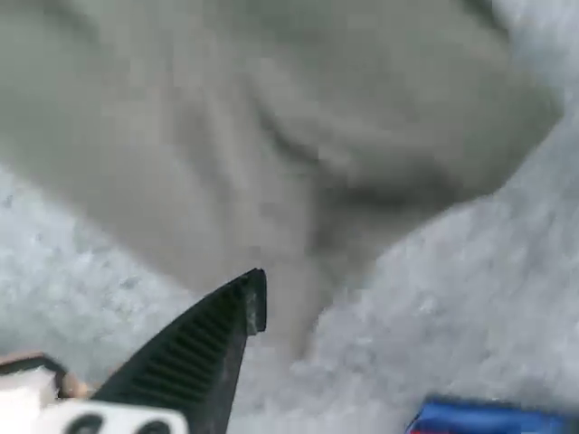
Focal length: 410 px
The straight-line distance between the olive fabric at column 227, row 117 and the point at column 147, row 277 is 9.5cm.
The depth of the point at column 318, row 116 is 16.4cm.
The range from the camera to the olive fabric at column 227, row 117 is 16.7cm.
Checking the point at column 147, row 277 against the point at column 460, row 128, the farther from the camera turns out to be the point at column 147, row 277.
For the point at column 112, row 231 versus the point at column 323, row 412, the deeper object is the point at column 323, row 412.
